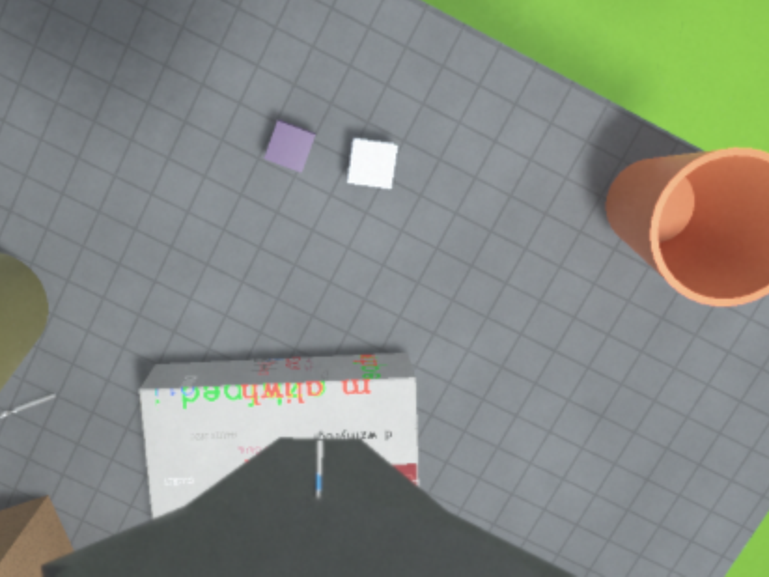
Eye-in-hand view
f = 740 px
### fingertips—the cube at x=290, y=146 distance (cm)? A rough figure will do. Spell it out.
twenty-five centimetres

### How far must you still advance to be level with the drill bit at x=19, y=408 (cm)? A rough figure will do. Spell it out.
twenty-six centimetres

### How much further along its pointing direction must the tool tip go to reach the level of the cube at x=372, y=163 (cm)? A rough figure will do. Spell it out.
twenty-five centimetres

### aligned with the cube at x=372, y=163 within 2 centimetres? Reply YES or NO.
NO

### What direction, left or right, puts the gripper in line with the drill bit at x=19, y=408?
left

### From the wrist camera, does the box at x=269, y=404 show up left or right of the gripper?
left

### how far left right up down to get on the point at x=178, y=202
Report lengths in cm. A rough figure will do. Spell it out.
eight centimetres left / one centimetre up

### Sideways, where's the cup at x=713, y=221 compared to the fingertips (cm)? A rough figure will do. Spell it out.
nineteen centimetres right

